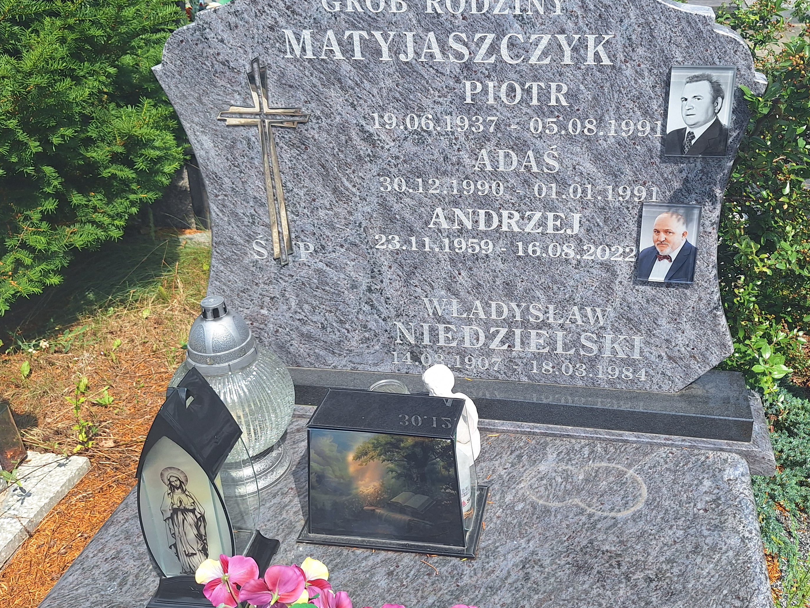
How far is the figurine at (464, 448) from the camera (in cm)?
140.0
